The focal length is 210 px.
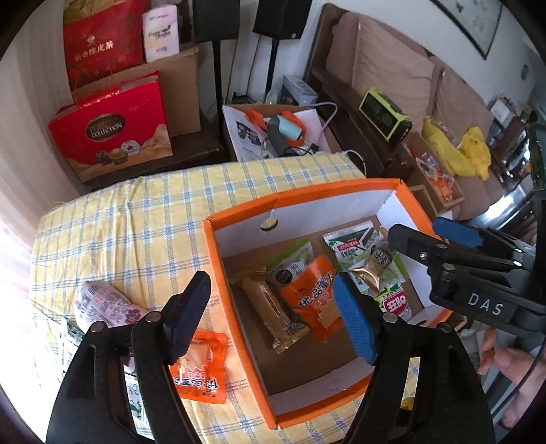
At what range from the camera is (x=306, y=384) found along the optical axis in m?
0.161

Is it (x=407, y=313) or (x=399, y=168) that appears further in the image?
(x=399, y=168)

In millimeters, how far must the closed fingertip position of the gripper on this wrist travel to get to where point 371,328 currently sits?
76

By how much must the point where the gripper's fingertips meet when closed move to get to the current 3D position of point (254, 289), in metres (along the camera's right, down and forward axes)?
(-0.016, 0.031, 0.064)

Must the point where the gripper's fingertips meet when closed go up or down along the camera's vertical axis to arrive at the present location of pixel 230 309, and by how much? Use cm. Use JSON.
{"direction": "down", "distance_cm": 2.6}

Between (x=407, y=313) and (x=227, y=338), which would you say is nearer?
(x=227, y=338)

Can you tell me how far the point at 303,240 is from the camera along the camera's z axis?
0.243 meters

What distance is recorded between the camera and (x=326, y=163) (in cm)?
33.2

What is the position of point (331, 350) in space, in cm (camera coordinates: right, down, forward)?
(6.4, 13.7, 18.5)

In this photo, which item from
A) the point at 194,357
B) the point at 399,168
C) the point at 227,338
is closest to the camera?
the point at 194,357

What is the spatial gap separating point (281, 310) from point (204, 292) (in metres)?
0.108

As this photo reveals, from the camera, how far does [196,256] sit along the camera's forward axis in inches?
8.88

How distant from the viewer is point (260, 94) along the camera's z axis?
87.5 cm

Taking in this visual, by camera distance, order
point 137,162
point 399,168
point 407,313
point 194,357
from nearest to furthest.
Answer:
point 194,357 → point 407,313 → point 399,168 → point 137,162

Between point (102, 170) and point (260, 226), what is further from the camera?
point (102, 170)

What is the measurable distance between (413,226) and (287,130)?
1.607ft

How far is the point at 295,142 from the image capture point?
2.022ft

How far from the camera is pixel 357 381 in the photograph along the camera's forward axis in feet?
0.408

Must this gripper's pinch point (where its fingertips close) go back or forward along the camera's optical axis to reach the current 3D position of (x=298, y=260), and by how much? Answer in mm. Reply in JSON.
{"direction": "forward", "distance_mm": 80}

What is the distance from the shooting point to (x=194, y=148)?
563 millimetres

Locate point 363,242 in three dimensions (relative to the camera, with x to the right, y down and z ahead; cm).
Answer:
(11.7, 2.8, 24.6)

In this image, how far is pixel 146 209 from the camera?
24.3cm

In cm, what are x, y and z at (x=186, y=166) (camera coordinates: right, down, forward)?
(-24.2, -15.3, 55.2)

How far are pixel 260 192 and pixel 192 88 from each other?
1.385ft

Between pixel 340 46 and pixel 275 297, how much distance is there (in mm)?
960

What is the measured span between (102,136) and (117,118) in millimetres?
70

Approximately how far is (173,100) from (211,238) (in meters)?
0.516
